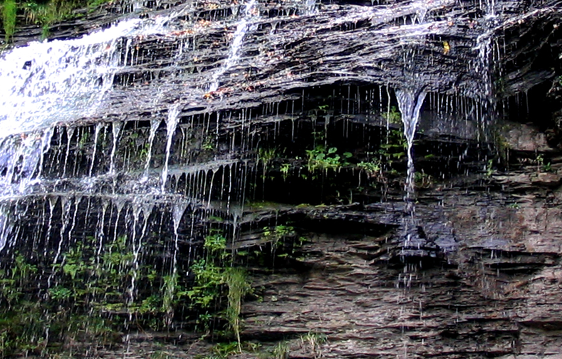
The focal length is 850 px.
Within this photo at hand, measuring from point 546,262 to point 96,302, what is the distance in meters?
4.33

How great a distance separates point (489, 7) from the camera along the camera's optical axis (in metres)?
9.98

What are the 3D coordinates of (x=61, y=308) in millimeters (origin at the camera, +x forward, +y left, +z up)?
(8501, 2185, -1273)

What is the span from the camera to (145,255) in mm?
8597

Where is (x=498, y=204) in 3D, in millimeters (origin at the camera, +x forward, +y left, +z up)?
(8604, -2154, -238)

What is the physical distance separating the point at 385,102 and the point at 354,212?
124cm

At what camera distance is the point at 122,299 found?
8.50 metres

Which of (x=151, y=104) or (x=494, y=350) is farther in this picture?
(x=151, y=104)

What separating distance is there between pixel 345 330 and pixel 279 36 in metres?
4.05

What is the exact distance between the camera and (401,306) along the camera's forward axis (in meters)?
8.08

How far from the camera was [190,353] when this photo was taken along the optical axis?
323 inches

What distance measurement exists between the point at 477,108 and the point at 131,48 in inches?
186

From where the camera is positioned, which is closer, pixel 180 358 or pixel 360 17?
pixel 180 358

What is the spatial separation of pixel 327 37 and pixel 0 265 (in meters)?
4.48

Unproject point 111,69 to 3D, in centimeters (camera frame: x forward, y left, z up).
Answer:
(1106, 223, 145)

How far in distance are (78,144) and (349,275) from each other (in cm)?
328

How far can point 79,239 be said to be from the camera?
862 centimetres

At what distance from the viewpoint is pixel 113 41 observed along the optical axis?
11589 mm

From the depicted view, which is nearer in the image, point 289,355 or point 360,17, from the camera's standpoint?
point 289,355

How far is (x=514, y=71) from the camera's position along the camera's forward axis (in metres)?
9.38

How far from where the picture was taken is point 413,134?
8.92 meters
